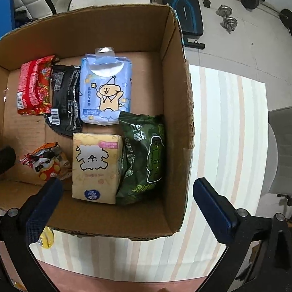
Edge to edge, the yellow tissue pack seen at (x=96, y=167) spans six centimetres.
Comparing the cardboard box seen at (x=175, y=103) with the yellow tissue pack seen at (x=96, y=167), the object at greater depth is the yellow tissue pack.
